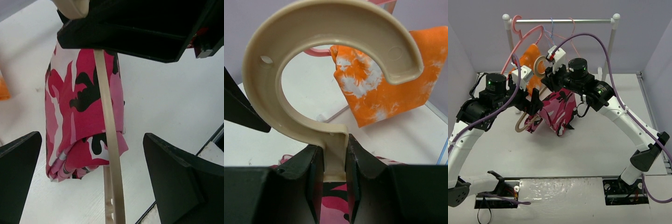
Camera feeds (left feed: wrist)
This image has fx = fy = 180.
Are the camera and the surface at (x=1, y=96) separated by more than 80 cm? (yes/no)
Answer:
no
What's the depth of the surface at (x=74, y=21) in this frame? In cm, please. No need to be exact.
Answer:
about 10 cm
i need the depth for the surface at (x=156, y=92)
In cm, please. No need to be exact.
Answer:
about 57 cm
Work out how far the surface at (x=186, y=168) is from the camera's viewpoint. In cm, please. No need to be exact.
Answer:
about 8 cm
How much farther off is the surface at (x=35, y=52) than the surface at (x=193, y=203)? In cm, please. No need to be exact.
Answer:
about 47 cm
Work out how far the surface at (x=163, y=168) is from the camera's viewpoint. In cm, please. No need to be exact.
Answer:
about 11 cm
how far is the surface at (x=74, y=21) from the surface at (x=35, y=52) in real life
In cm, please. No need to be exact.
Answer:
about 50 cm
